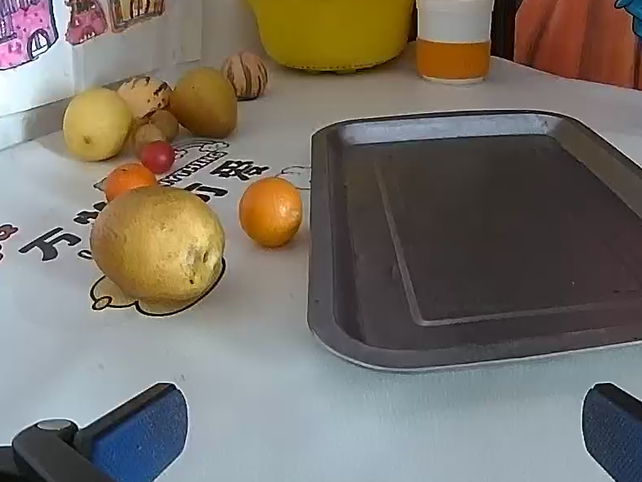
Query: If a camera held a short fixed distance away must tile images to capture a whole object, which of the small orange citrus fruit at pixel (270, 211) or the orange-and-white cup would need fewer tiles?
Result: the small orange citrus fruit
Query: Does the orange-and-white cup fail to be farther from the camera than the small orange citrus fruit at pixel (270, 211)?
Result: no
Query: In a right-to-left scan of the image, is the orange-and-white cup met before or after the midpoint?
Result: before
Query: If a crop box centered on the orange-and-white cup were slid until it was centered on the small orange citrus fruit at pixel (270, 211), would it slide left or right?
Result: left
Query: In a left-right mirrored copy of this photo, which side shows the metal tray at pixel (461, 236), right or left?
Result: left
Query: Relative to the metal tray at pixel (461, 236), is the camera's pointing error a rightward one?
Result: no
